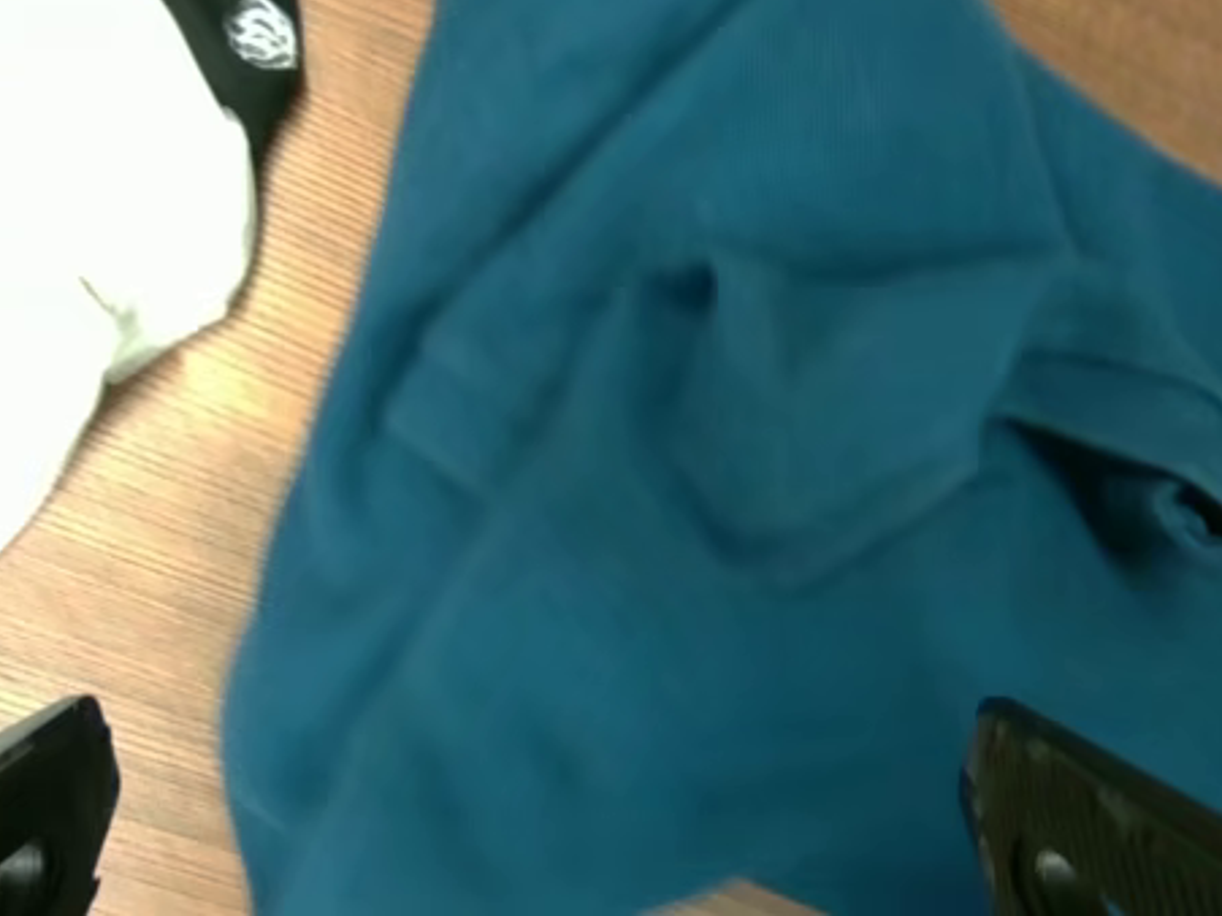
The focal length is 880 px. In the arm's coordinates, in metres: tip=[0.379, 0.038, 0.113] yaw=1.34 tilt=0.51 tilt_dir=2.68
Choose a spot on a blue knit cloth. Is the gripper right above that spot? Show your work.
Blue knit cloth: pixel (865, 418)
Where the gripper would land: (480, 592)
Error right in the image: about 0.087 m
Error up in the image: about 0.042 m
Image right, in the arm's axes = (cos(yaw), sin(yaw)) = (cos(1.34), sin(1.34)) = (0.229, 0.973)
Image up, in the arm's axes = (-sin(yaw), cos(yaw)) = (-0.973, 0.229)
Move = error right * image right + error up * image up = 0.087 * (0.229, 0.973) + 0.042 * (-0.973, 0.229) = (-0.021, 0.094) m
Goal = tip + move = (0.379, 0.038) + (-0.021, 0.094) = (0.358, 0.132) m
Distance to move = sqrt((-0.021)^2 + 0.094^2) = 0.096 m
Lined up (within 0.02 m)? 0.096 >= 0.02, so no
